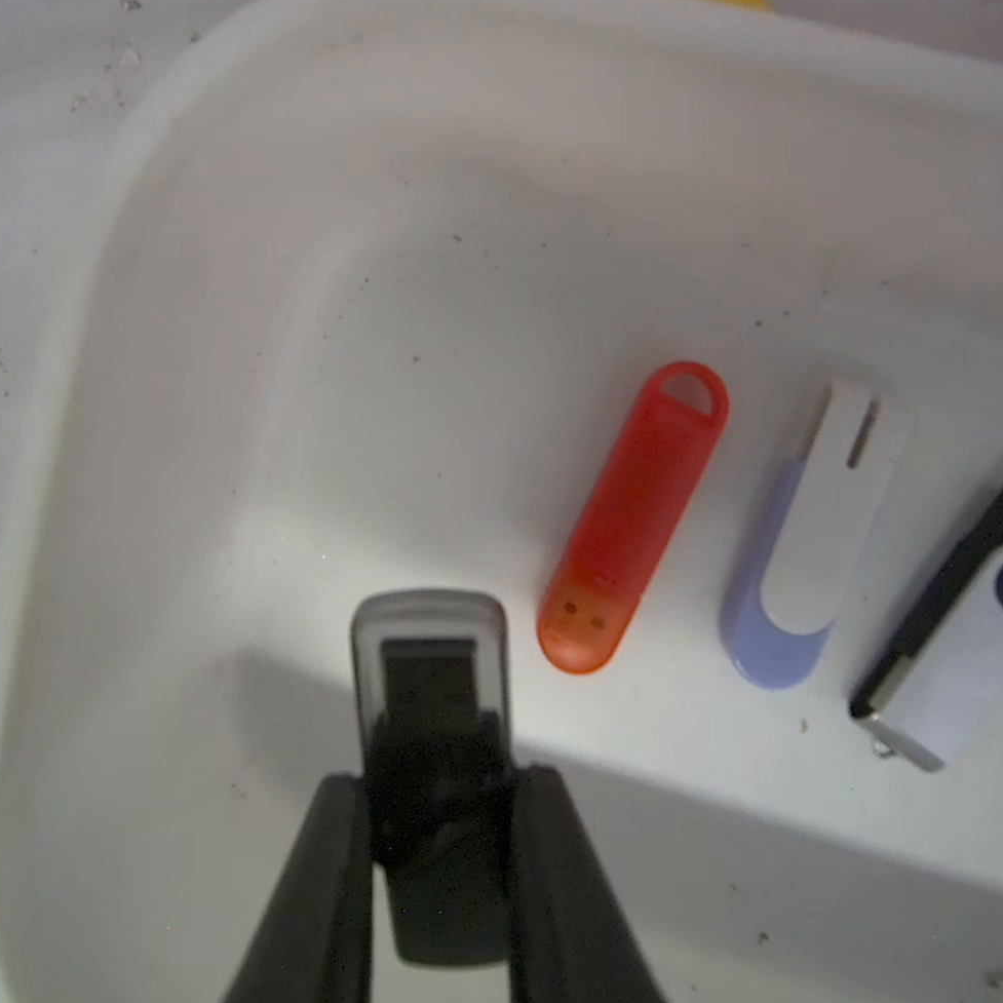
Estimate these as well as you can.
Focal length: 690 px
| width across the red drive located at [626, 516] (centimetres) | 1.8 |
| lens-to-black drive located at [424, 659] distance (centimetres) | 8.5 |
| the black drive located at [424, 659] / the red drive located at [626, 516] distance (centimetres) | 7.0 |
| the red drive located at [626, 516] len (centimetres) | 6.6 |
